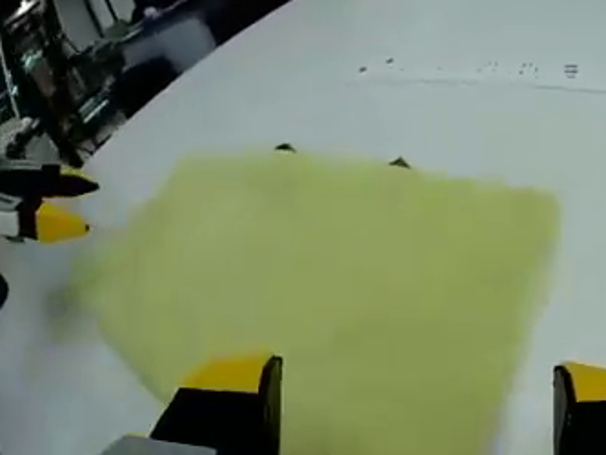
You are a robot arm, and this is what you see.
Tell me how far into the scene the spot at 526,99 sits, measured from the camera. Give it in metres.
The camera is 0.267 m from the spot at 526,99.
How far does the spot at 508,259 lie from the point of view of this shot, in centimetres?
Estimated at 18.4 cm.
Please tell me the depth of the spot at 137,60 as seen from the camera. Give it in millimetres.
Approximately 2444 mm.
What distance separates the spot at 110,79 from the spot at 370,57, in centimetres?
Approximately 467.1 cm.
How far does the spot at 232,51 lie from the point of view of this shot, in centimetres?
I'd say 70.9 cm.
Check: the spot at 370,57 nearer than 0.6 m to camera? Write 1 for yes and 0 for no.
1
